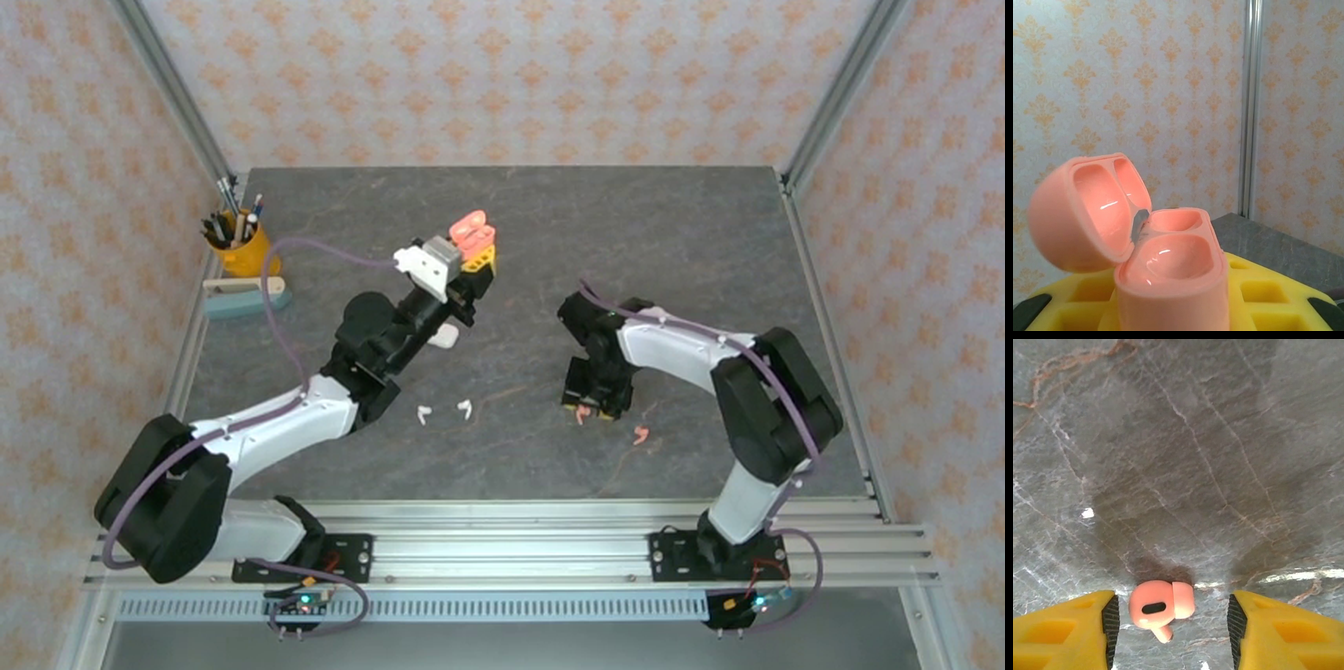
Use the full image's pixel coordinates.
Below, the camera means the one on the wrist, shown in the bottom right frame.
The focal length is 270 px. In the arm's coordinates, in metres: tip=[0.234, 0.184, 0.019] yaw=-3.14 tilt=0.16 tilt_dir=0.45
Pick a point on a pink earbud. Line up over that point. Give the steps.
Pink earbud: pixel (1160, 601)
Spot straight below the gripper: (1173, 602)
Gap right in the picture: about -0.003 m
Gap up in the picture: about 0.006 m
Picture right, in the arm's axes = (cos(yaw), sin(yaw)) = (cos(-3.14), sin(-3.14)) = (-1.000, -0.002)
Picture up, in the arm's axes = (-sin(yaw), cos(yaw)) = (0.002, -1.000)
Move = gap right * picture right + gap up * picture up = -0.003 * (-1.000, -0.002) + 0.006 * (0.002, -1.000) = (0.003, -0.006) m
Goal = tip + move = (0.234, 0.184) + (0.003, -0.006) = (0.237, 0.178) m
Distance to move = sqrt(0.003^2 + (-0.006)^2) = 0.007 m
Already lined up (within 0.02 m)? 0.007 < 0.02, so yes
